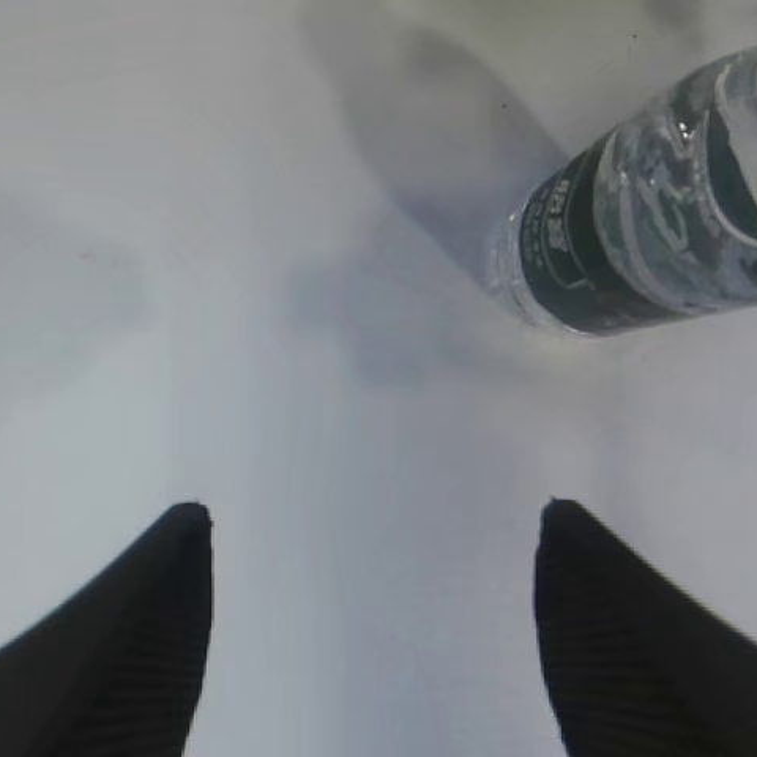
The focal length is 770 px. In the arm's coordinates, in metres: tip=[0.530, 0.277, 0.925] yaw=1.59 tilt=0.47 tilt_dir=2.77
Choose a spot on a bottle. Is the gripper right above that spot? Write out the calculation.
Bottle: pixel (719, 201)
Spot straight below the gripper: (286, 472)
Gap right in the image ≈ 0.081 m
Gap up in the image ≈ 0.068 m
Image right, in the arm's axes = (cos(yaw), sin(yaw)) = (cos(1.59), sin(1.59)) = (-0.019, 1.000)
Image up, in the arm's axes = (-sin(yaw), cos(yaw)) = (-1.000, -0.019)
Move = gap right × image right + gap up × image up = 0.081 × (-0.019, 1.000) + 0.068 × (-1.000, -0.019) = (-0.070, 0.080) m
Target = tip + move = (0.530, 0.277) + (-0.070, 0.080) = (0.460, 0.357) m
Length of the move = √((-0.070)² + 0.080²) = 0.106 m
Lined up (within 0.02 m)? 0.106 ≥ 0.02, so no
